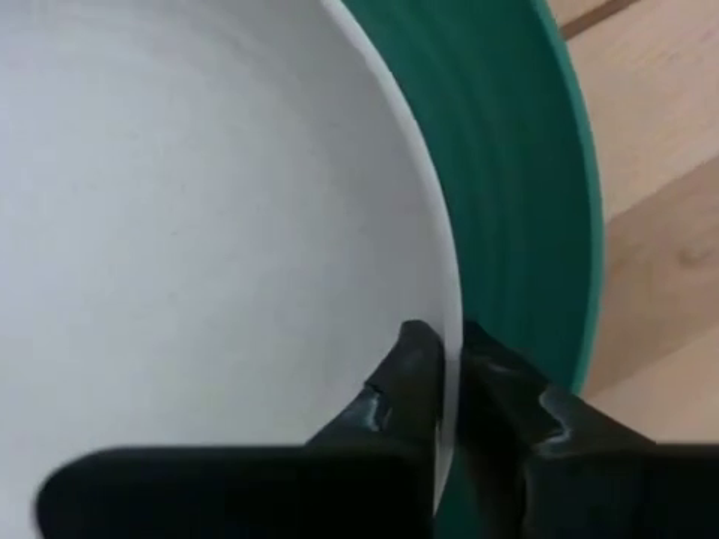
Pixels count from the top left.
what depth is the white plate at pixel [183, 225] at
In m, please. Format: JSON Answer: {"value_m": 0.151}
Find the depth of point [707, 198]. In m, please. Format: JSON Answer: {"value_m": 0.131}
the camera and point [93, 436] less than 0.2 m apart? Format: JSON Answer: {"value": true}
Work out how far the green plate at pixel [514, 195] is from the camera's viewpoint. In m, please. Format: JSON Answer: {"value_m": 0.124}
